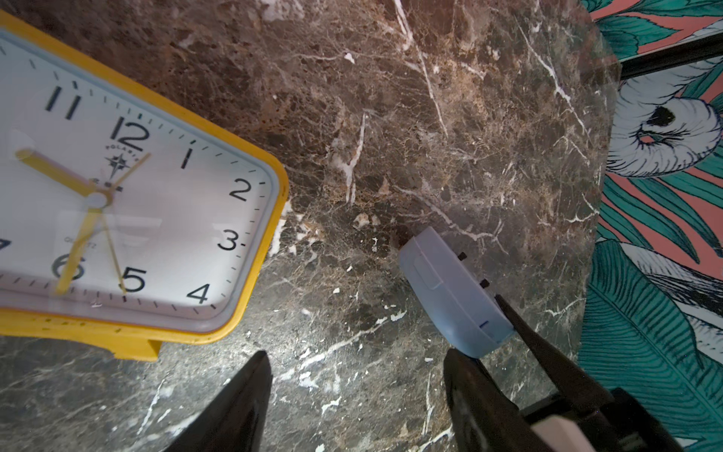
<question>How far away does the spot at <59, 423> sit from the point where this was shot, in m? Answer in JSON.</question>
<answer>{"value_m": 0.13}</answer>
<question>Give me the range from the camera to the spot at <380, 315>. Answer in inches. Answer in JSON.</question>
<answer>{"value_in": 10}</answer>
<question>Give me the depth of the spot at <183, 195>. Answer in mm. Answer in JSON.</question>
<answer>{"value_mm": 126}</answer>
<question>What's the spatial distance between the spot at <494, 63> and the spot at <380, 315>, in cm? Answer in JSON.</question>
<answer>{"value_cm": 30}</answer>
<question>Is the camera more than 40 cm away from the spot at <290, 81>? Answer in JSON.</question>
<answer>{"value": false}</answer>
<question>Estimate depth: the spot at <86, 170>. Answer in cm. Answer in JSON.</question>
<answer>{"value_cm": 11}</answer>
